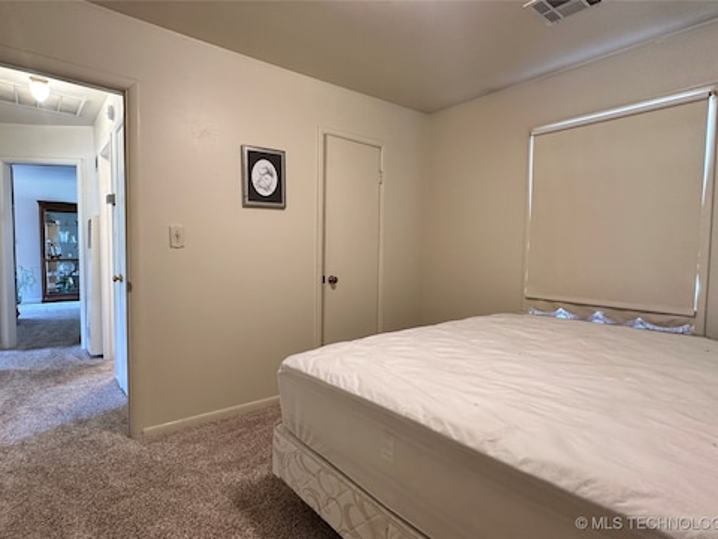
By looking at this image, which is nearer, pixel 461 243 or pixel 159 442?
pixel 159 442

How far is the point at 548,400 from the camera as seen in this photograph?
3.90ft

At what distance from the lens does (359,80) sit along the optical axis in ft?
9.39

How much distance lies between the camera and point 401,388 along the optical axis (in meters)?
1.24

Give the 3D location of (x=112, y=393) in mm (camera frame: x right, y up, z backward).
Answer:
(-1901, -950, -2749)

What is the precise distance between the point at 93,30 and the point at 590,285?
3.35 metres

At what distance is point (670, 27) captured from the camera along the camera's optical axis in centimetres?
230

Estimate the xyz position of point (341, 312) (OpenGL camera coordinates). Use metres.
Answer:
(-0.16, -0.35, -3.09)

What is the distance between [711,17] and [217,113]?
110 inches

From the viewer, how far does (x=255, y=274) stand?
8.41 ft

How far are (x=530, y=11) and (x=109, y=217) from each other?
3515 millimetres

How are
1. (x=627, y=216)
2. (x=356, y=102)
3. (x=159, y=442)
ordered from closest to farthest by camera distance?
(x=159, y=442)
(x=627, y=216)
(x=356, y=102)

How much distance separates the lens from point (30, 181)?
6682 millimetres

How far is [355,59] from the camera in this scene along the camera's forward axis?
254cm

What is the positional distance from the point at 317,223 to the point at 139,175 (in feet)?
4.15

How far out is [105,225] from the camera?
3.33m

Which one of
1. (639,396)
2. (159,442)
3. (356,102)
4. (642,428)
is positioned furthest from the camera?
(356,102)

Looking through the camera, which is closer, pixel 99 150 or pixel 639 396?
pixel 639 396

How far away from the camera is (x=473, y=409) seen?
1.09 meters

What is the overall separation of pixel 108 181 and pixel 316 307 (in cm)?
225

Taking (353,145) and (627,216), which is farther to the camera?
(353,145)

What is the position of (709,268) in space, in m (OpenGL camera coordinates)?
(1.92, 0.00, -2.28)

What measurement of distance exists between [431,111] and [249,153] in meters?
1.93
